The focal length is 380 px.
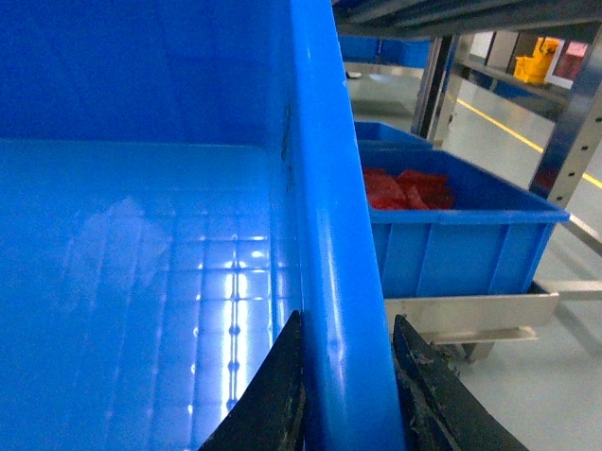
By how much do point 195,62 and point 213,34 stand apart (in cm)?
2.5

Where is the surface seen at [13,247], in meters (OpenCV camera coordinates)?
(-0.180, 0.014, 0.239)

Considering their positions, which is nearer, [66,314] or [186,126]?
[66,314]

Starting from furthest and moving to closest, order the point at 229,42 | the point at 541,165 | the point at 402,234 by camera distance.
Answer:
the point at 541,165, the point at 402,234, the point at 229,42

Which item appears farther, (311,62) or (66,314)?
(66,314)

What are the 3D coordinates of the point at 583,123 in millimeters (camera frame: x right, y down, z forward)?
(489, -177, 653)

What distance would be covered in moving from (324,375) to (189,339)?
0.168 meters

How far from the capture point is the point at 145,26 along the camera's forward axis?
22.8 centimetres

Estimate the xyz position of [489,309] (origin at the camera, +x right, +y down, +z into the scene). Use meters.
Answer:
(0.341, 0.153, 0.679)

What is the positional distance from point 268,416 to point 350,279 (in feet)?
0.113

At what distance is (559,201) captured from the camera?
73.1cm

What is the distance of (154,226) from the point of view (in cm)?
25.4

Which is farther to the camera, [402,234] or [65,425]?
[402,234]

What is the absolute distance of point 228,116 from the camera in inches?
10.68

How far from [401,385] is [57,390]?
20.9 cm

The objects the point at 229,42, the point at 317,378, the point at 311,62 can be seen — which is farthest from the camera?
the point at 229,42

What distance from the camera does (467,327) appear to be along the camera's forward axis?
0.694m

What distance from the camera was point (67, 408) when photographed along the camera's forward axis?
20.3 cm

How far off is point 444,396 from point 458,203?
93.2cm

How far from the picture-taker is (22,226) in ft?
0.813

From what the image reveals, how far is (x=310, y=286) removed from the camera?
8.9 centimetres

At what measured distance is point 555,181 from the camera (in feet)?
2.330

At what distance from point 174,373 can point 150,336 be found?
27 mm
